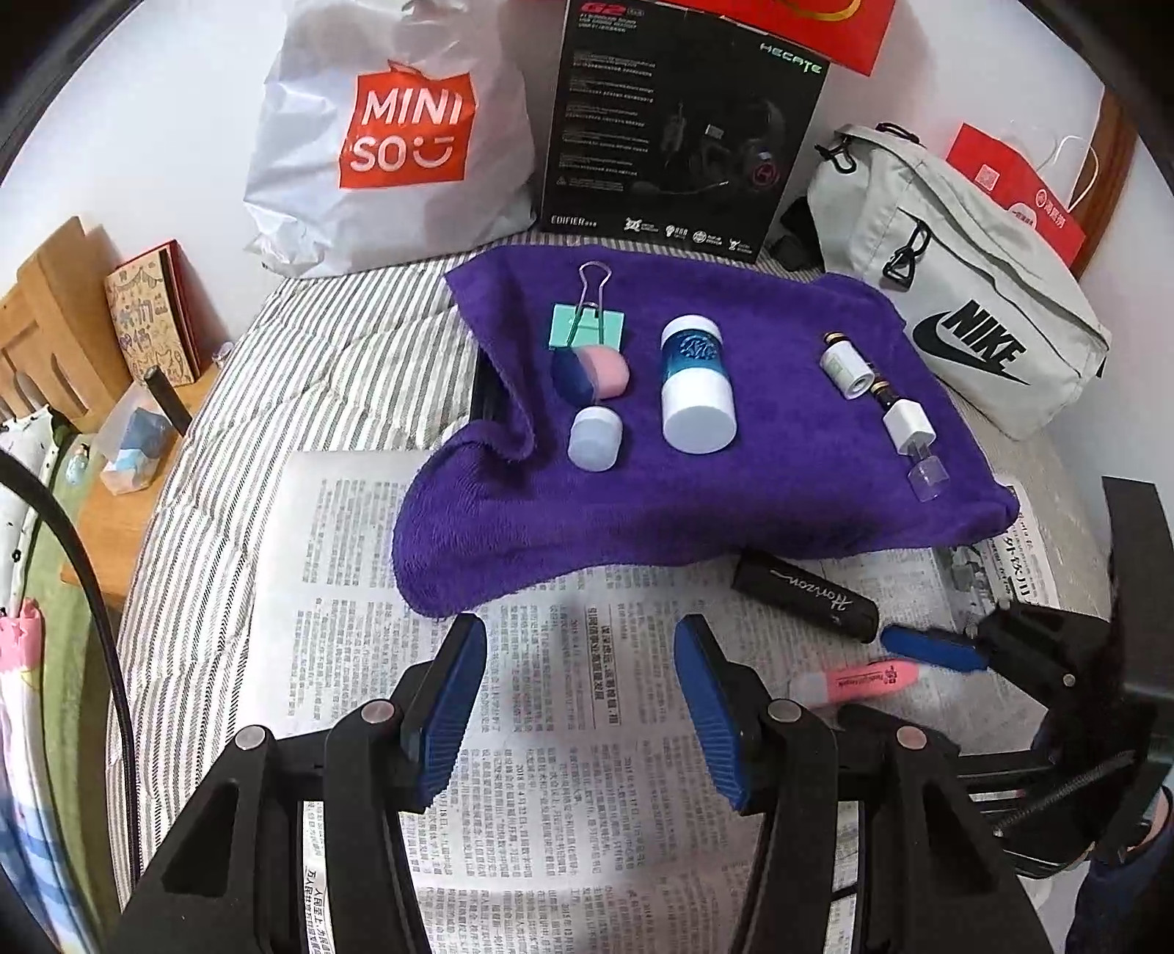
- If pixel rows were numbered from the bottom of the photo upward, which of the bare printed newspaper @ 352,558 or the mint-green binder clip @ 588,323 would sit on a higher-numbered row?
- The mint-green binder clip.
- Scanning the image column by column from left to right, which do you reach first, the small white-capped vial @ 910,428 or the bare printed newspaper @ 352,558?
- The bare printed newspaper.
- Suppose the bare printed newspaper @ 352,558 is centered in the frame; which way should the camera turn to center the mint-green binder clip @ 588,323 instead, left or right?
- Right.
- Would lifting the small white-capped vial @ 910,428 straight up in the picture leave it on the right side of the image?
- Yes.
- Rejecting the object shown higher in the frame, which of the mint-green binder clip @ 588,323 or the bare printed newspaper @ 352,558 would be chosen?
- The bare printed newspaper.
